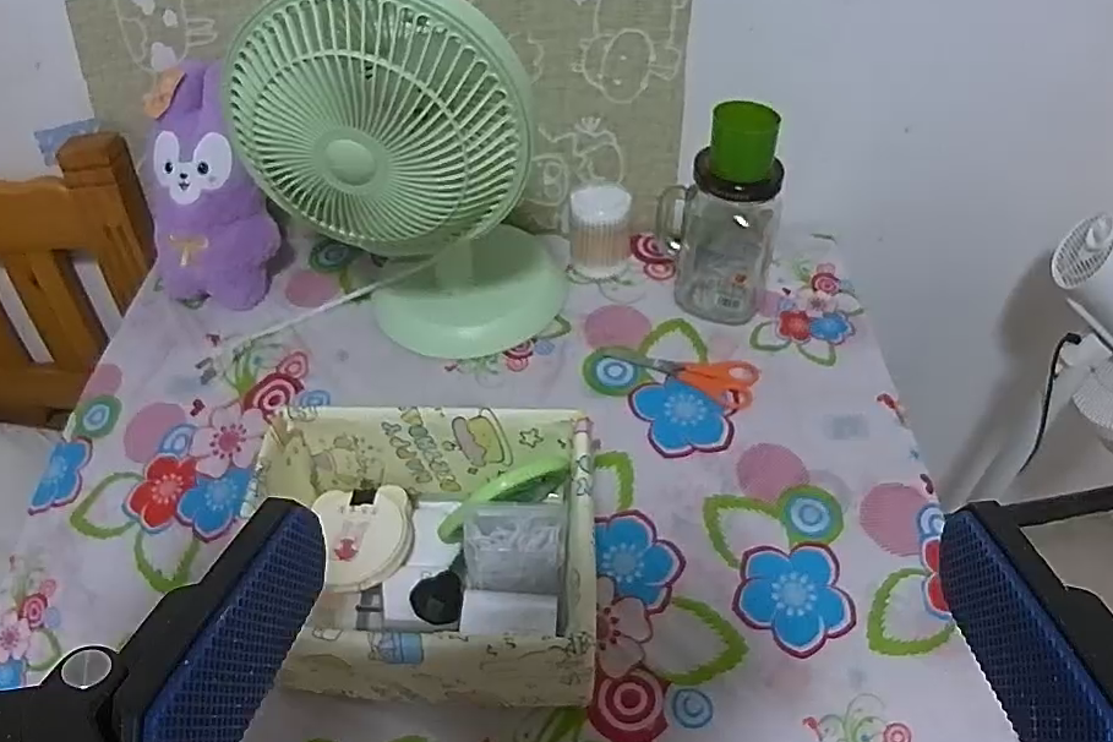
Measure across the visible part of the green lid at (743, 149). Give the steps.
Physical span ≈ 6.6 cm
Endpoints: (740, 184), (748, 100)
Apparent span = √((748 - 740)² + (184 - 100)²) = 84 px
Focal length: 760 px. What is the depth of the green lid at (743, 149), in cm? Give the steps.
Distance = focal length · physical span / apparent span = 760 · 6.6 / 84 = 59.7 cm
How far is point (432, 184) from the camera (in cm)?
45.3
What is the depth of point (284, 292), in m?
0.66
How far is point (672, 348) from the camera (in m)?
0.63
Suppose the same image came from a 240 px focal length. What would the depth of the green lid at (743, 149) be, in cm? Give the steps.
Distance = focal length · physical span / apparent span = 240 · 6.6 / 84 = 18.9 cm
